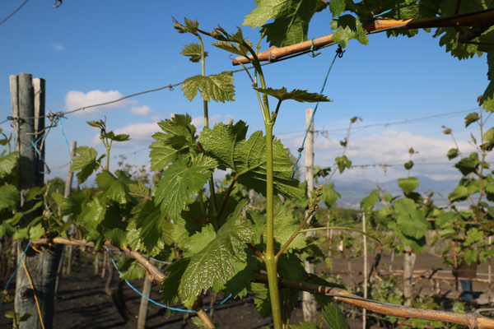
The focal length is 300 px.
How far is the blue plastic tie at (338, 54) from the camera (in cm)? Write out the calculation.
Opposite edges: (341, 46), (290, 176)
Actual size ≈ 41.9 cm
Size in the image = sqrt((341 - 290)^2 + (176 - 46)^2) = 140 px
Distance from the camera = focal length * actual size / size in the image = 300 * 41.9 / 140 = 89.8 cm
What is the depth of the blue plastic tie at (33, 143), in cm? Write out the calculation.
Opposite edges: (45, 128), (39, 154)
Actual size ≈ 25.0 cm
Size in the image = sqrt((45 - 39)^2 + (154 - 128)^2) = 27 px
Distance from the camera = focal length * actual size / size in the image = 300 * 25.0 / 27 = 277.8 cm
